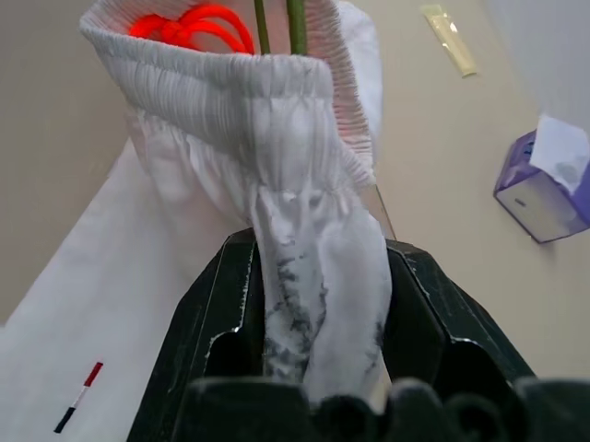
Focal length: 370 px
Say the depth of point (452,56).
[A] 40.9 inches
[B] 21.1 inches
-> [B]
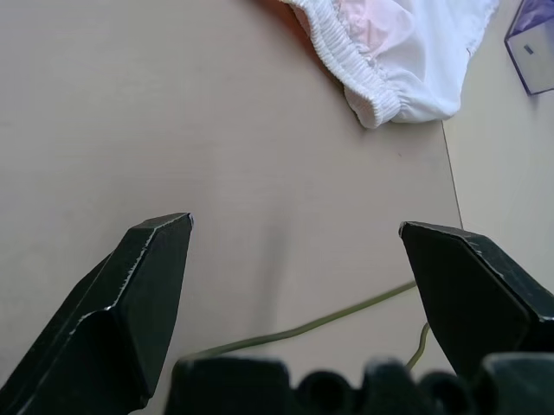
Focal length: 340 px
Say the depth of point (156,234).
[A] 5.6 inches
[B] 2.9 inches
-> [B]
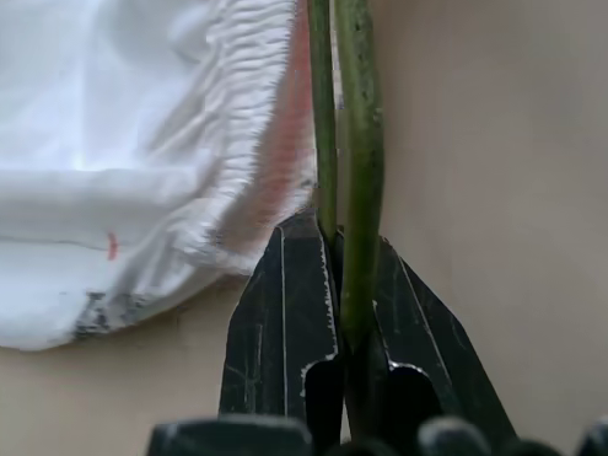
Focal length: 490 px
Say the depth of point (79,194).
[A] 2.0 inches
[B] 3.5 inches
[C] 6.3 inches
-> [C]
